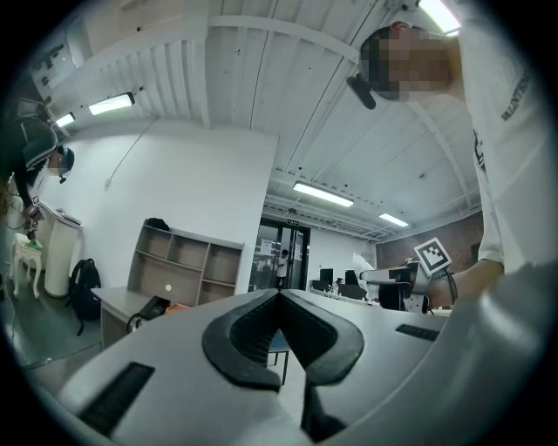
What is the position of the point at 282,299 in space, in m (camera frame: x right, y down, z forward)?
(0.003, 0.065, 0.100)

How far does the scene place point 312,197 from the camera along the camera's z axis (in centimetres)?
308.9

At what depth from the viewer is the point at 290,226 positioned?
14.246ft

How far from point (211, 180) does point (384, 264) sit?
5.966m

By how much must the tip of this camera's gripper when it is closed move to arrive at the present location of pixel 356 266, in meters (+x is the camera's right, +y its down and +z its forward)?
(0.177, 0.055, 0.170)

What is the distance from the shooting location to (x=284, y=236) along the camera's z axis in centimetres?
420.2

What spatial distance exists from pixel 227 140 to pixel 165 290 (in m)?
1.753

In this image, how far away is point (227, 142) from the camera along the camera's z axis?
4.700 feet

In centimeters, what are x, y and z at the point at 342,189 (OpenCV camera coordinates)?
(136.0, -70.6, 262.6)

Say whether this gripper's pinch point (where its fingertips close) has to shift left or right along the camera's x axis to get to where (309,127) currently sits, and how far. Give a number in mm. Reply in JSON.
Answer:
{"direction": "right", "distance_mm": 406}

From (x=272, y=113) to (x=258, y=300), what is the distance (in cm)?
196.2

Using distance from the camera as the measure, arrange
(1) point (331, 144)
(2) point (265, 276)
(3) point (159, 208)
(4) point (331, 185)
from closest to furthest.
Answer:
1. (3) point (159, 208)
2. (1) point (331, 144)
3. (4) point (331, 185)
4. (2) point (265, 276)

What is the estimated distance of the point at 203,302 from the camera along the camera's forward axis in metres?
0.873

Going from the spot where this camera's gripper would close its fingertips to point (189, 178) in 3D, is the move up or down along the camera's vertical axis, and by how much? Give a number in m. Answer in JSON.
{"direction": "up", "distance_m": 0.508}

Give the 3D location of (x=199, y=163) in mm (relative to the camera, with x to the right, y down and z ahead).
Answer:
(-882, -648, 1239)

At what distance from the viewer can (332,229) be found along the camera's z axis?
13.863ft

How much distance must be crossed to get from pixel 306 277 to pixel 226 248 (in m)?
3.341

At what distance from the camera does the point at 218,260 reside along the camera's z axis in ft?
3.337

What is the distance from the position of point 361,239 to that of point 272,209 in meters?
3.746

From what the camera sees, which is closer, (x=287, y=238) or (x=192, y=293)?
(x=192, y=293)

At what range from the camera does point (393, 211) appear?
2988 mm

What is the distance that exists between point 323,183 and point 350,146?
3.182 ft

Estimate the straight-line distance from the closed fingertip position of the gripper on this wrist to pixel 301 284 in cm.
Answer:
419.0

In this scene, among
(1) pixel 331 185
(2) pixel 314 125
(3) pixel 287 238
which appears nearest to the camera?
(2) pixel 314 125

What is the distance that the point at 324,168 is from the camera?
2.132 meters

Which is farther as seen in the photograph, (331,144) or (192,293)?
(331,144)

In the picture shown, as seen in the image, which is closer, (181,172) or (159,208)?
(159,208)
